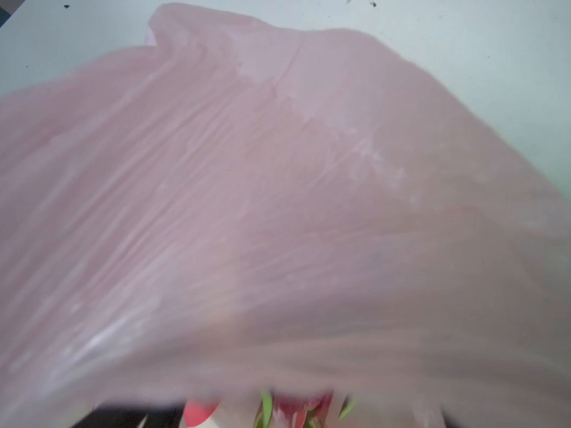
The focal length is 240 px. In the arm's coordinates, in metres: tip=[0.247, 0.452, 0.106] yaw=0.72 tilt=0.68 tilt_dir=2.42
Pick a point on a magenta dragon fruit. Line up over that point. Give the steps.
Magenta dragon fruit: pixel (298, 406)
Going straight down, the gripper lands at: (322, 306)
Error right in the image: about -0.016 m
Error up in the image: about -0.058 m
Image right, in the arm's axes = (cos(yaw), sin(yaw)) = (cos(0.72), sin(0.72)) = (0.752, 0.659)
Image up, in the arm's axes = (-sin(yaw), cos(yaw)) = (-0.659, 0.752)
Move = error right * image right + error up * image up = -0.016 * (0.752, 0.659) + (-0.058) * (-0.659, 0.752) = (0.026, -0.054) m
New position = tip + move = (0.247, 0.452) + (0.026, -0.054) = (0.273, 0.398) m
Distance to move = sqrt(0.026^2 + (-0.054)^2) = 0.060 m
Already lined up (within 0.02 m)? 0.060 >= 0.02, so no
